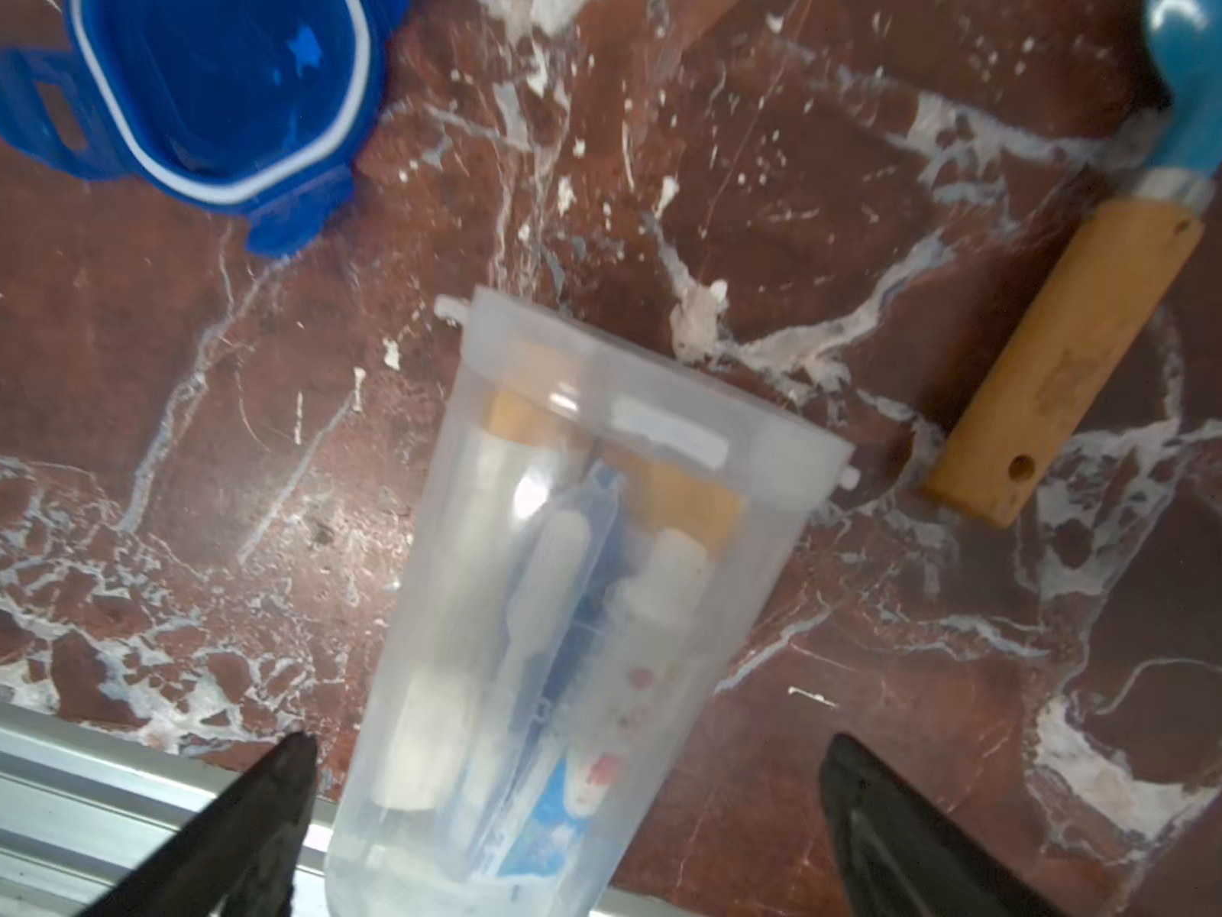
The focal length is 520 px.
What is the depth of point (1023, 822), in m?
0.17
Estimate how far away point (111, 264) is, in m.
0.16
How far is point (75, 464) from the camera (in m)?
0.17
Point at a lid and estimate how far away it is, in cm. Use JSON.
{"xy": [231, 84], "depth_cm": 14.6}
